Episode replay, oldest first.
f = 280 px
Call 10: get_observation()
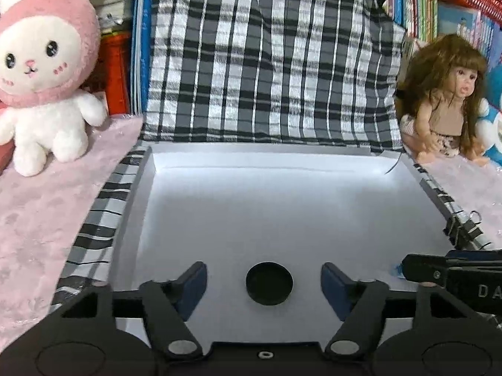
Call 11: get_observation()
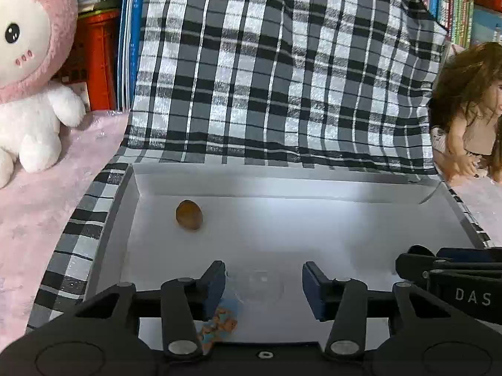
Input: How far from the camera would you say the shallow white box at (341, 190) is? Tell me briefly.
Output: Roughly 241mm from the viewpoint.
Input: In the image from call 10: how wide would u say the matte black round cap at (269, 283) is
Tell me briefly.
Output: Looks like 35mm.
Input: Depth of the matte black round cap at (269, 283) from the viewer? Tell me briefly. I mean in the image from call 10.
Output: 195mm.
